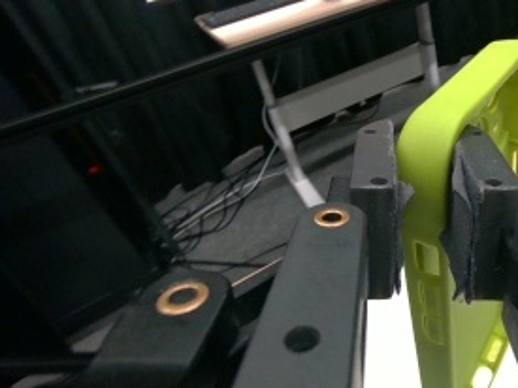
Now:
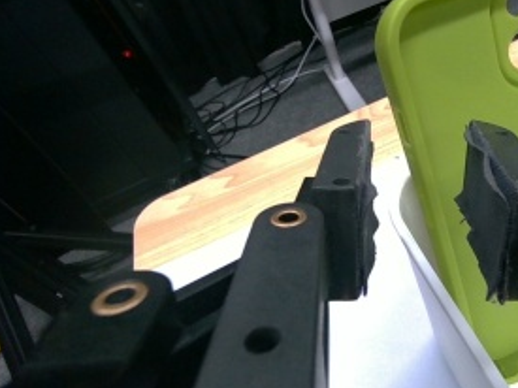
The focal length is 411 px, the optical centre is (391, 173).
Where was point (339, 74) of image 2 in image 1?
[300, 176]
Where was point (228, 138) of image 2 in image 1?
[194, 244]
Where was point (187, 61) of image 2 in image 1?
[153, 171]
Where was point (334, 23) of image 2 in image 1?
[293, 132]
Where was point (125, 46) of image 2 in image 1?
[94, 164]
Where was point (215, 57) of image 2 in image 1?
[181, 166]
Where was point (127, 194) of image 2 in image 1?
[88, 310]
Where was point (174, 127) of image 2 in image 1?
[140, 238]
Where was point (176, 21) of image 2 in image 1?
[144, 136]
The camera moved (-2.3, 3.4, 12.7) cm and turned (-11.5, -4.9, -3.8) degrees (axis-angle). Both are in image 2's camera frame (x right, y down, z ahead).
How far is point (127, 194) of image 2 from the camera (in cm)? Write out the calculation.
Match in image 1: (88, 310)
Lens distortion: small
Without the rotation = (88, 310) rotated by (11.5, 4.9, 3.8) degrees = (144, 201)
Disparity in x = 144 − 127 = 17 px
Pixels from centre = 144 − 391 = -247 px
Depth = (focal length × move right − pixels from centre × move ahead) ÷ disparity = (411 × (-2.3) − (-247) × 12.7) ÷ 17 = (-945.3 − (-3136.9)) ÷ 17 = 2191.6 ÷ 17 = 128.9 cm
